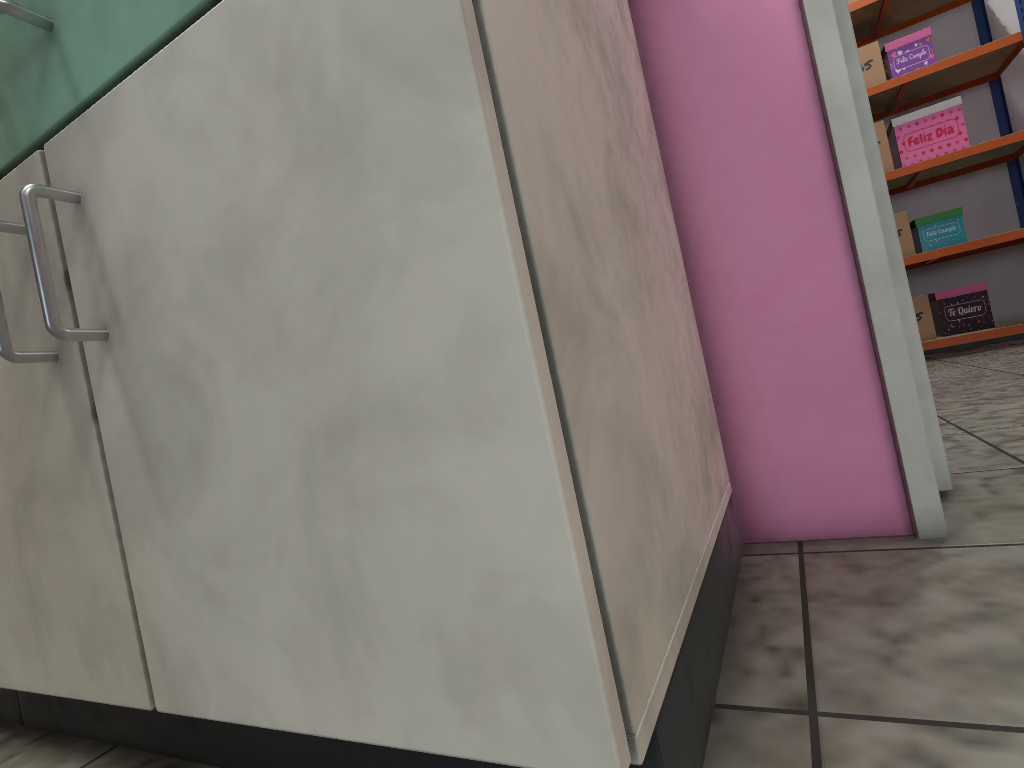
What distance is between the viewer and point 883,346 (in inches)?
26.12

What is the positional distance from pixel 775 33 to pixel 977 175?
10.064 ft

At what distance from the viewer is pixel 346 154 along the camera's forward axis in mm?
304

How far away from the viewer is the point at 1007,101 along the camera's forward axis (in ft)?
9.06

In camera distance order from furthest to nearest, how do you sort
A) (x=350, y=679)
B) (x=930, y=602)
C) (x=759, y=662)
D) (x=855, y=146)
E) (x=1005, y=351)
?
1. (x=1005, y=351)
2. (x=855, y=146)
3. (x=930, y=602)
4. (x=759, y=662)
5. (x=350, y=679)

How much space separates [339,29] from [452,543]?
0.29 metres

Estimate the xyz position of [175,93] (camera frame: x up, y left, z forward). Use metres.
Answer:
(0.195, 0.226, 0.364)

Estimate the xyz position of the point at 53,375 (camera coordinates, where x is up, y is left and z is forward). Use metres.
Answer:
(0.007, 0.394, 0.466)

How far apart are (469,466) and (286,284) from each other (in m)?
0.16

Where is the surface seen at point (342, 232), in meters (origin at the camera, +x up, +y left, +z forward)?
(0.087, 0.097, 0.310)

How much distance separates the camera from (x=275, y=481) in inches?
13.87

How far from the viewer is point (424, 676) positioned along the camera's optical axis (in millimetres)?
310

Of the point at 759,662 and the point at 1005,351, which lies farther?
the point at 1005,351

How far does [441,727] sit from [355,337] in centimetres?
22.7

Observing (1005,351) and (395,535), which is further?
(1005,351)

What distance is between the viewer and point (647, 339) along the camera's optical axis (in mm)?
470

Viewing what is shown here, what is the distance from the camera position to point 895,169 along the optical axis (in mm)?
2632

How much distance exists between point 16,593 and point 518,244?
621mm

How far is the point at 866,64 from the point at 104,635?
3.55 metres

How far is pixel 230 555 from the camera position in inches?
14.94

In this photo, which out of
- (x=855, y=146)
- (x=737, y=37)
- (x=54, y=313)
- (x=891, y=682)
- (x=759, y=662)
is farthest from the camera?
(x=737, y=37)

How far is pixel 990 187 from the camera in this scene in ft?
9.25

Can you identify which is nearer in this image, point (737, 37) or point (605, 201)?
point (605, 201)
